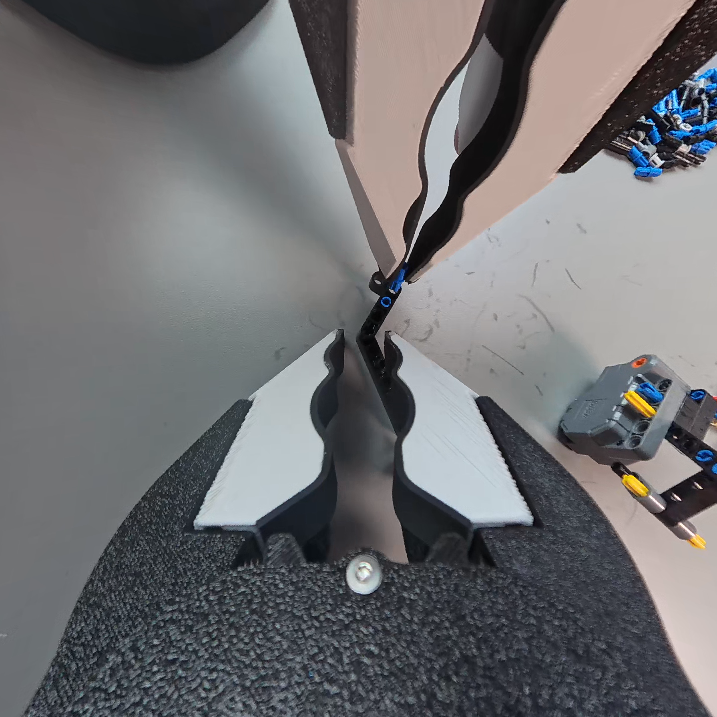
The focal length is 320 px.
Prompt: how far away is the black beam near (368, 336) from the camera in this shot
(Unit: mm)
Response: roughly 149 mm

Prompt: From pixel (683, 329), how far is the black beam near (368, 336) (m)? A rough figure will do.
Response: roughly 0.20 m

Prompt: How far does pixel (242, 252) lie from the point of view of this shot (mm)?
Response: roughly 158 mm

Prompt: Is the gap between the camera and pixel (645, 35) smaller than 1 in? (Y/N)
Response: N

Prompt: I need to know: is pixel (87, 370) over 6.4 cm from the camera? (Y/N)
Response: Y

